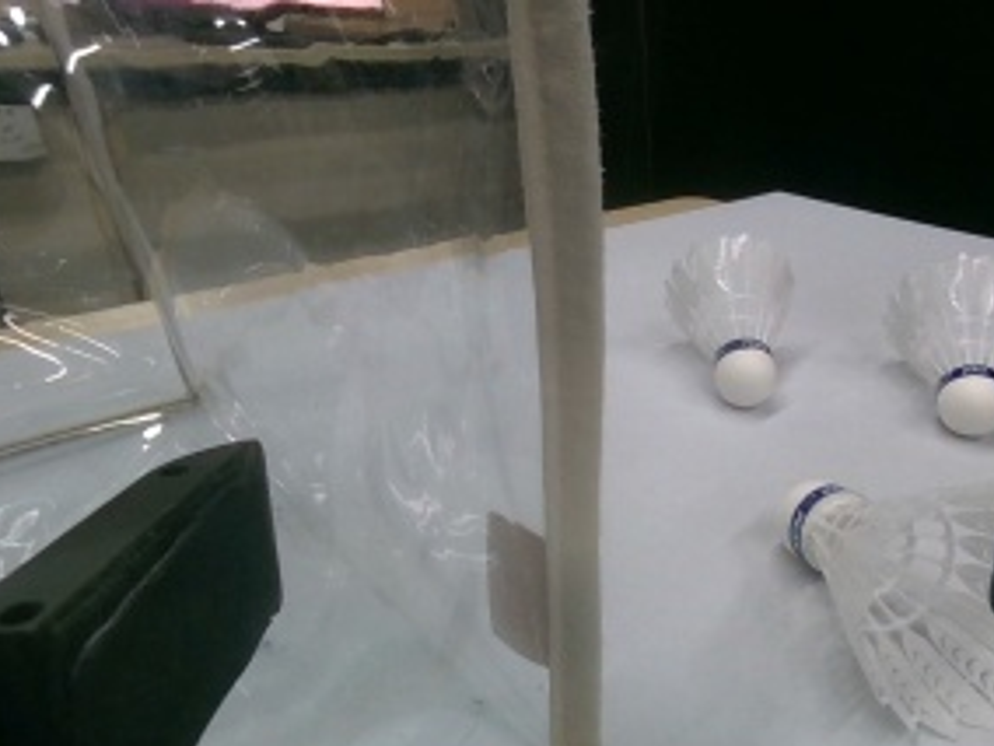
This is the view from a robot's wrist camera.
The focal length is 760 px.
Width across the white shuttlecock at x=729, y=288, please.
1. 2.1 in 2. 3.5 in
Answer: 1
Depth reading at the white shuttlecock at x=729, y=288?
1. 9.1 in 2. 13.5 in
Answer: 2
